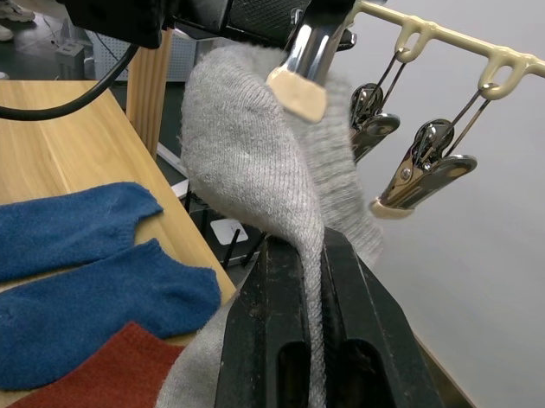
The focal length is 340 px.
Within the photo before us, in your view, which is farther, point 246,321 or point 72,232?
point 72,232

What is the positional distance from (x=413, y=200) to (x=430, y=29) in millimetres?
87

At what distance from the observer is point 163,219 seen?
342mm

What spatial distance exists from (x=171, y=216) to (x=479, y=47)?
29.1 cm

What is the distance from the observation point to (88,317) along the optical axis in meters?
0.247

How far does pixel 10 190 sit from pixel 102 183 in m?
0.076

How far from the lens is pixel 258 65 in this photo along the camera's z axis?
0.386 feet

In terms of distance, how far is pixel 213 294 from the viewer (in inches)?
11.60

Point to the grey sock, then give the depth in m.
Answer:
[256, 161], 0.084 m

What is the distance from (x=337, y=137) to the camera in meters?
0.119

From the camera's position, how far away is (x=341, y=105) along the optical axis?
4.82 inches

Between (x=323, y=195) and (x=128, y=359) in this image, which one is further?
(x=128, y=359)

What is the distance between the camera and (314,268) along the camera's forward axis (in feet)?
0.237

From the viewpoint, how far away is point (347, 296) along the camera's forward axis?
64 millimetres

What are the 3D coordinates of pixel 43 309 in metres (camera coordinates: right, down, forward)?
(-0.158, 0.073, 0.232)

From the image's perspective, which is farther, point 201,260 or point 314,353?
point 201,260

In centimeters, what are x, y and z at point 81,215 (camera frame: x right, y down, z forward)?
(-17.4, 1.1, 30.8)
